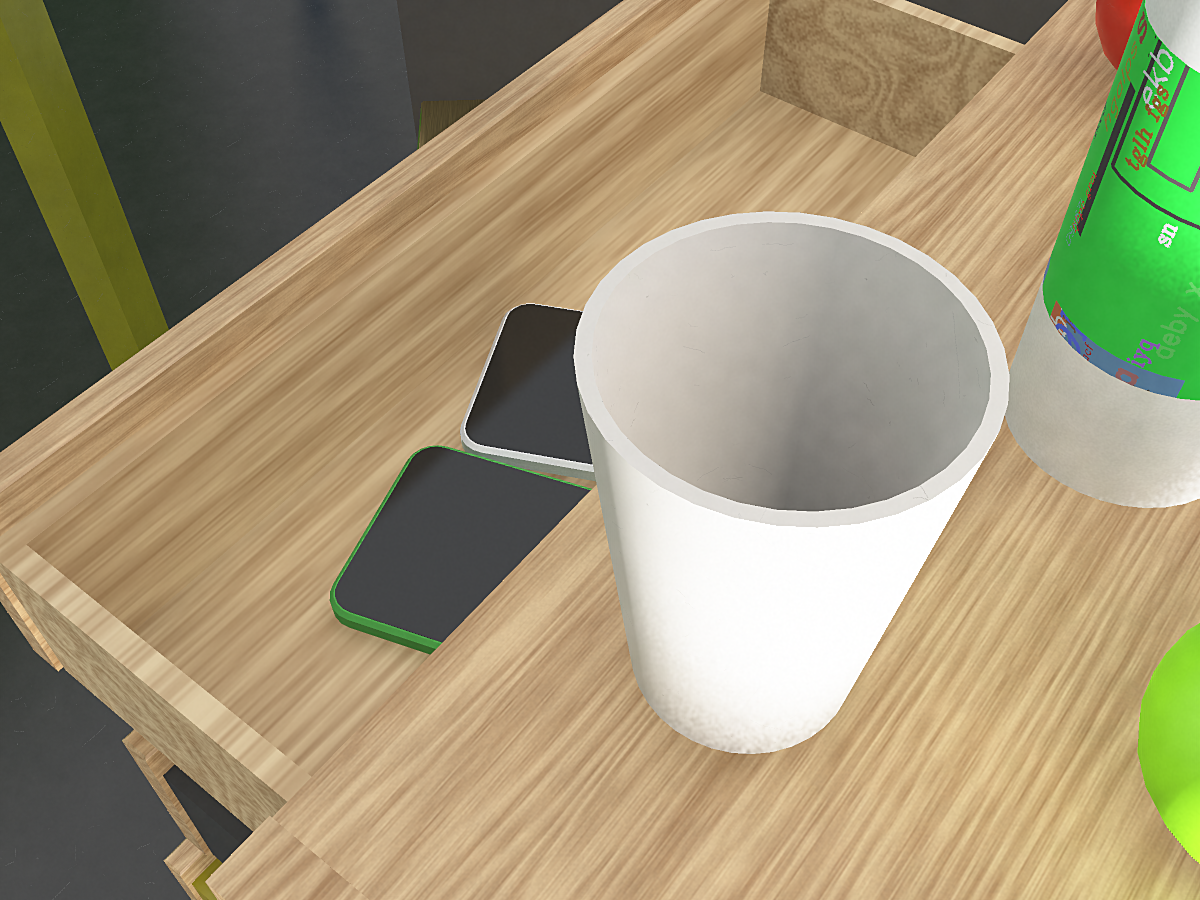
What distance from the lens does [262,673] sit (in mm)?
395

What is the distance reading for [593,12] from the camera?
1.23 metres

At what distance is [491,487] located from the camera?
0.43 metres

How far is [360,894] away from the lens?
0.25m

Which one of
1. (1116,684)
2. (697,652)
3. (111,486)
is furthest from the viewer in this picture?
(111,486)

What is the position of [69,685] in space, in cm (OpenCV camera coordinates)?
(-78.0, 34.6, 185.0)

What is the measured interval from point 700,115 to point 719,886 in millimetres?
381

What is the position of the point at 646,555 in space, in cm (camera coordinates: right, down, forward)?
(0.8, 1.8, 21.6)

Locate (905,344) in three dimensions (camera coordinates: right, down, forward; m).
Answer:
(0.057, -0.020, 0.235)

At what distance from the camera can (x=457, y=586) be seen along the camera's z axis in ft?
1.33

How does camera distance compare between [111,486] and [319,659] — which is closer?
[111,486]

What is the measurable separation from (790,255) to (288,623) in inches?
9.32

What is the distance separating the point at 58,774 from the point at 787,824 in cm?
174.1

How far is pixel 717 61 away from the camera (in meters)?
0.54

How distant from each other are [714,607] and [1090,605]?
123 mm

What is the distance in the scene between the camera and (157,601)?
0.41 m

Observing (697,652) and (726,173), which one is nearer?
(697,652)

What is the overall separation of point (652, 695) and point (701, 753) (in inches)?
0.65

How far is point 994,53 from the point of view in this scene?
1.641ft

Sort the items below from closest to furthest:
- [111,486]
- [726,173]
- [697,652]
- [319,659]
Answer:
1. [697,652]
2. [111,486]
3. [319,659]
4. [726,173]

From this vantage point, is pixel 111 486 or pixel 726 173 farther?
pixel 726 173

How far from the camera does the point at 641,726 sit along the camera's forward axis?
0.901 feet

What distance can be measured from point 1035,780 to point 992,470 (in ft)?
0.28
